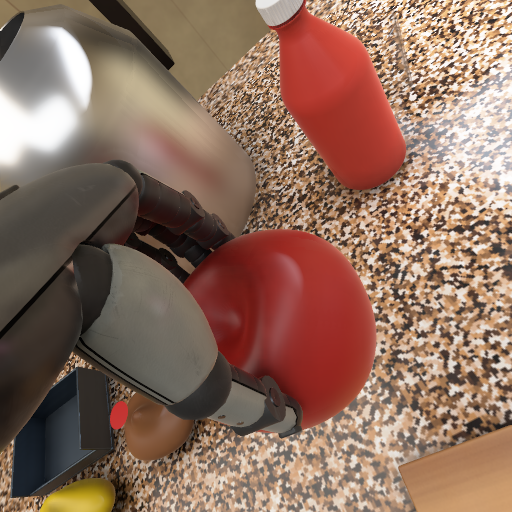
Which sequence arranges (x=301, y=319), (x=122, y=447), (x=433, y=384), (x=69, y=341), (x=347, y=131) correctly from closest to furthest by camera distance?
(x=69, y=341), (x=301, y=319), (x=433, y=384), (x=347, y=131), (x=122, y=447)

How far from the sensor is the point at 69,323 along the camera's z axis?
0.064 metres

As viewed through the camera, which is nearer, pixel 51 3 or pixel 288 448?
pixel 288 448

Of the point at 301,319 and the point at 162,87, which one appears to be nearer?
the point at 301,319

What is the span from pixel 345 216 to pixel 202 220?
305 mm

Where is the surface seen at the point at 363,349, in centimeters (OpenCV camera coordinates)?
(4.1, 3.6, 14.3)

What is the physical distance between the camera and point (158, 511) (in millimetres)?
414

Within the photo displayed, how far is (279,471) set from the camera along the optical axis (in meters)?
0.358

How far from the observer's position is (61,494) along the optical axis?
42.6 centimetres

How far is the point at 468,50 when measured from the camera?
42.7 centimetres

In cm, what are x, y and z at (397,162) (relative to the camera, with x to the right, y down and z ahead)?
(15.1, -10.0, 40.3)

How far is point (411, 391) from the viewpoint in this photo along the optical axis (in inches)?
12.72

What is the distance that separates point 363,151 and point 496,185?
0.412 feet

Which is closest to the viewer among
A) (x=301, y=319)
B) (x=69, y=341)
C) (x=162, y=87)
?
(x=69, y=341)

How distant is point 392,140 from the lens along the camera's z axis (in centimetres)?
38.1

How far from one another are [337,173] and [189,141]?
0.170m

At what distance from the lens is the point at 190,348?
8.3cm

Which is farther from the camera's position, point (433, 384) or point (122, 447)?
point (122, 447)

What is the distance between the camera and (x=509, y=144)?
1.181ft

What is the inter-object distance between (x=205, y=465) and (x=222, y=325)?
31.7 cm

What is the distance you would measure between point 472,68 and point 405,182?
0.490 feet

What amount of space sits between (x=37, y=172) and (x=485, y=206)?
1.363 feet

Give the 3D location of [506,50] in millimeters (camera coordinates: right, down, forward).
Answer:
(266, -218, 401)
